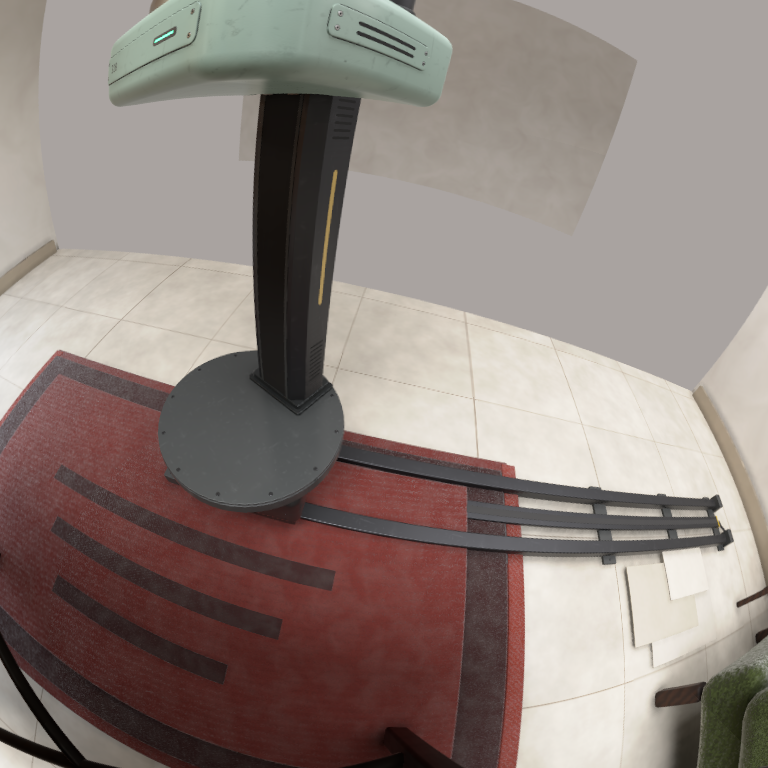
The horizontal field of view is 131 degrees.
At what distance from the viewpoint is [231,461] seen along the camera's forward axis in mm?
587

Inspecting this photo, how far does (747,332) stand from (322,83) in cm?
258.9

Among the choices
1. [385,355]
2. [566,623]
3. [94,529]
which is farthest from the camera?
[385,355]

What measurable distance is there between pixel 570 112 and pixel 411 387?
432.0 centimetres

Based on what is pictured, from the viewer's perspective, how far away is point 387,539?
748 mm

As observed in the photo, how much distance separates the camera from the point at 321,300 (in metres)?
0.560

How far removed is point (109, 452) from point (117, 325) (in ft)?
2.233

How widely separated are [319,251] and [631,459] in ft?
4.623

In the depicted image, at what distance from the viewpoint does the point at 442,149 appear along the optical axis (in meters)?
3.428

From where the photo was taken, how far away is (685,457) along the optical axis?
1199 mm

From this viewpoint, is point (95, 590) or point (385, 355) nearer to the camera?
point (95, 590)

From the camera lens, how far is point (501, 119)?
3.015m

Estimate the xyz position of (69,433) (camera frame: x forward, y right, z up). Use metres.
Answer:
(0.703, -0.968, -0.152)

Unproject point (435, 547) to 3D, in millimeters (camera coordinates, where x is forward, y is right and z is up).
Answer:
(752, 127, -402)

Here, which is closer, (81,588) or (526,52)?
(81,588)

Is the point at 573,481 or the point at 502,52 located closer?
the point at 573,481

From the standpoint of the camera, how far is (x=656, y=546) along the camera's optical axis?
0.797 meters

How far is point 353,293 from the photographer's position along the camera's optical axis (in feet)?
5.025

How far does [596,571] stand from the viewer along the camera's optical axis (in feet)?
2.518

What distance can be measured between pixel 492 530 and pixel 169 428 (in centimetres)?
83.1

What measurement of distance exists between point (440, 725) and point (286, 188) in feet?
3.370

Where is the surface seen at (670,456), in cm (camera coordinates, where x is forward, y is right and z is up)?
(118.2, 138.8, -35.1)

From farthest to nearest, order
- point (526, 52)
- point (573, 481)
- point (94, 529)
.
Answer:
1. point (526, 52)
2. point (573, 481)
3. point (94, 529)
